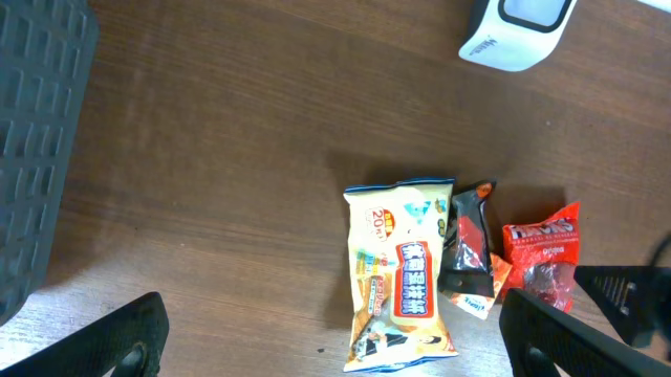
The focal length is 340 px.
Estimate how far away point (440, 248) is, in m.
0.37
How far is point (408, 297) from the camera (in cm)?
36.9
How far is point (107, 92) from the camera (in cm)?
35.9
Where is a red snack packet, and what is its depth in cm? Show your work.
Pixel: (541, 244)
Edges: (504, 254), (578, 257)
Size in the image = sqrt((578 - 504)^2 + (257 - 254)^2) = 74 px
Actual size ≈ 8.6 cm
Distance from the camera = focal length * actual size / size in the image = 340 * 8.6 / 74 = 39.5 cm
